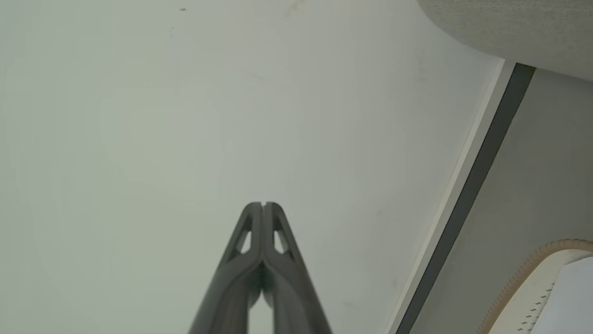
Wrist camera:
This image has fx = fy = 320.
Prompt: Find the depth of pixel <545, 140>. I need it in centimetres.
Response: About 55.8 centimetres from the camera.

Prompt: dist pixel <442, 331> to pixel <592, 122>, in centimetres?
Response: Roughly 51.2 centimetres.

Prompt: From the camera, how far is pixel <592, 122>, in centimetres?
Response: I'd estimate 48.7 centimetres.

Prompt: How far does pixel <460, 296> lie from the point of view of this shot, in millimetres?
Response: 693 millimetres, roughly.

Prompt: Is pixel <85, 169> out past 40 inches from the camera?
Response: No

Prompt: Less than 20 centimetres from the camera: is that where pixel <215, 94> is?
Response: No

